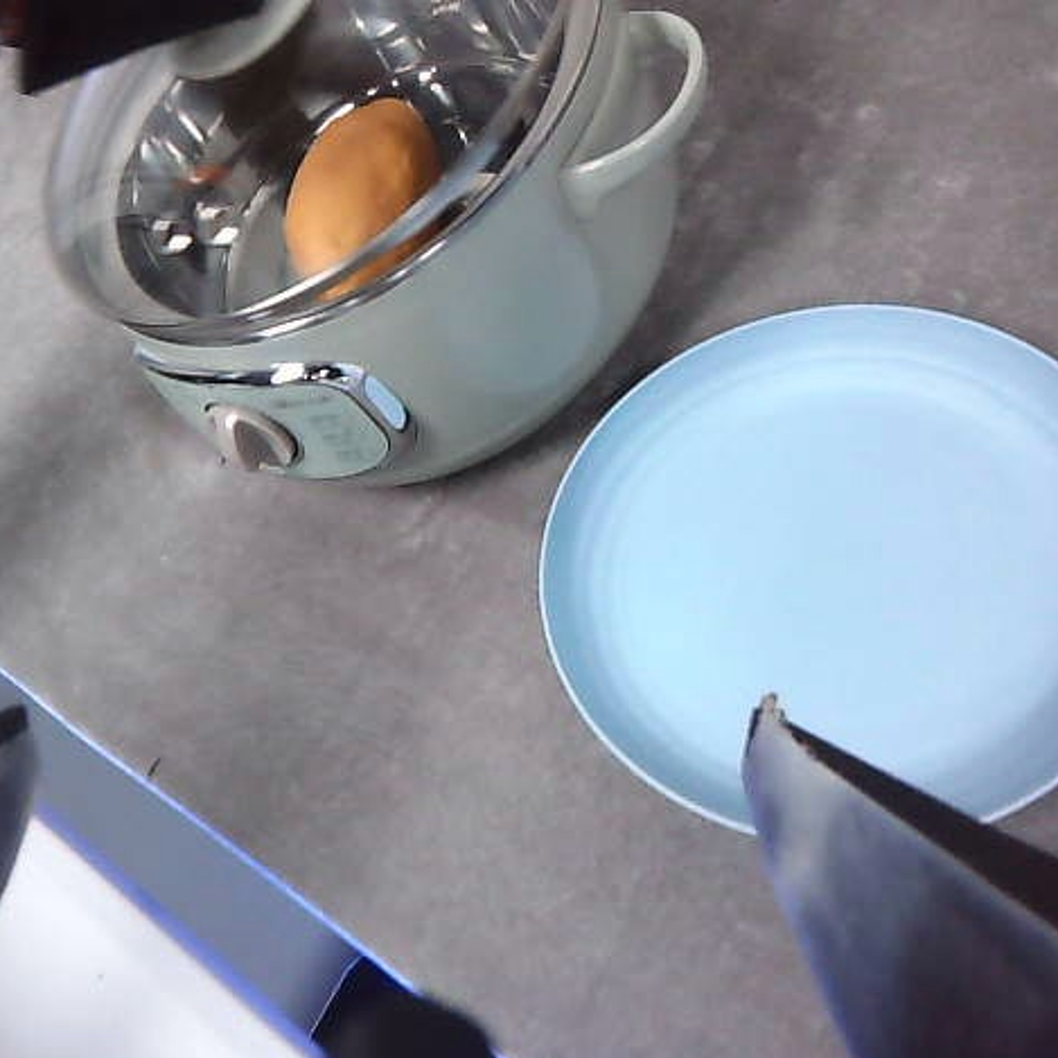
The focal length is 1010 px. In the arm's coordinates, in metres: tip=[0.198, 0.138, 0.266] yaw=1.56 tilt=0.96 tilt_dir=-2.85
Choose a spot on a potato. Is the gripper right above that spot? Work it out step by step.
Potato: pixel (359, 188)
Going straight down, the gripper lands at: (691, 981)
Gap right in the picture: about -0.075 m
Gap up in the picture: about 0.289 m
Picture right, in the arm's axes = (cos(yaw), sin(yaw)) = (cos(1.56), sin(1.56)) = (0.011, 1.000)
Picture up, in the arm's axes = (-sin(yaw), cos(yaw)) = (-1.000, 0.011)
Move = gap right * picture right + gap up * picture up = -0.075 * (0.011, 1.000) + 0.289 * (-1.000, 0.011) = (-0.290, -0.072) m
New position = tip + move = (0.198, 0.138) + (-0.290, -0.072) = (-0.092, 0.066) m
Length of the move = sqrt((-0.290)^2 + (-0.072)^2) = 0.299 m
Lined up (within 0.02 m)? 0.299 >= 0.02, so no
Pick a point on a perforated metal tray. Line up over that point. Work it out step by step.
Perforated metal tray: pixel (183, 224)
Going straight down, the gripper lands at: (691, 981)
Gap right in the picture: about -0.169 m
Gap up in the picture: about 0.318 m
Picture right, in the arm's axes = (cos(yaw), sin(yaw)) = (cos(1.56), sin(1.56)) = (0.011, 1.000)
Picture up, in the arm's axes = (-sin(yaw), cos(yaw)) = (-1.000, 0.011)
Move = gap right * picture right + gap up * picture up = -0.169 * (0.011, 1.000) + 0.318 * (-1.000, 0.011) = (-0.320, -0.166) m
New position = tip + move = (0.198, 0.138) + (-0.320, -0.166) = (-0.122, -0.028) m
Length of the move = sqrt((-0.320)^2 + (-0.166)^2) = 0.360 m
Lined up to begin with (within 0.02 m)? 0.360 >= 0.02, so no
